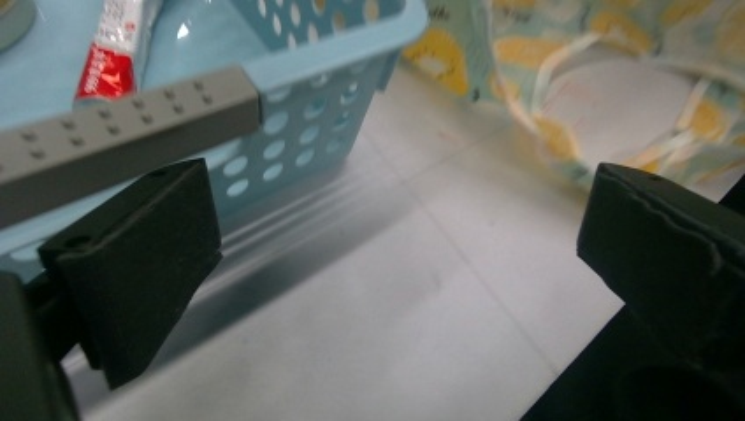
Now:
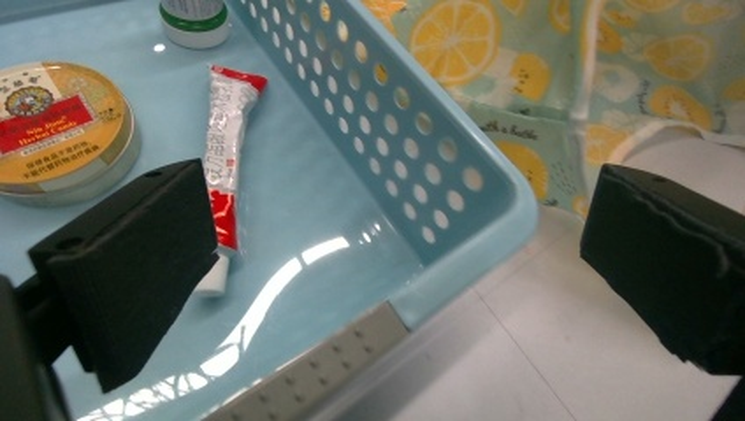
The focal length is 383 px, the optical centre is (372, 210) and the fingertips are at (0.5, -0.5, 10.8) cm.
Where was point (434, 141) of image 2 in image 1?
out of view
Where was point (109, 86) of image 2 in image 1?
out of view
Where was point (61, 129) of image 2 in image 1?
out of view
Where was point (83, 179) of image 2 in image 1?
out of view
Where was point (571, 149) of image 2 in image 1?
[479, 23]
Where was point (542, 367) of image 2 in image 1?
[462, 246]
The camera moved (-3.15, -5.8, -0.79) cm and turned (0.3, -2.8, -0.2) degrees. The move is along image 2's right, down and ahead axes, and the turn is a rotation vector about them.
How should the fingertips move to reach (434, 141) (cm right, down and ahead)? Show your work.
Match in image 1: out of view, so can't triangulate
Depth ≈ 14.9 cm
Right of the camera = (x − centre x) × depth / focal length = (434 − 372) × 14.9 / 383 = 2.4 cm
Down from the camera = (y − centre y) × depth / focal length = (141 − 210) × 14.9 / 383 = -2.7 cm
From the fingertips = (right, down, depth) − fingertips = (2.4, -2.7, 14.9) − (0.5, -0.5, 10.8) = (1.9, -2.2, 4.1) cm
Would closing now pinch that exact spot? no
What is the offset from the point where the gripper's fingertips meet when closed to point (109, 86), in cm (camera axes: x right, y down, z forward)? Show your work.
Match in image 1: out of view, so can't triangulate
Depth ≈ 18.4 cm
Right of the camera ≈ -12.8 cm
Down from the camera ≈ -6.0 cm
From the fingertips = (right, down, depth) − fingertips = (-12.8, -6.0, 18.4) − (0.5, -0.5, 10.8) = (-13.3, -5.5, 7.6) cm
Would closing now pinch that exact spot? no
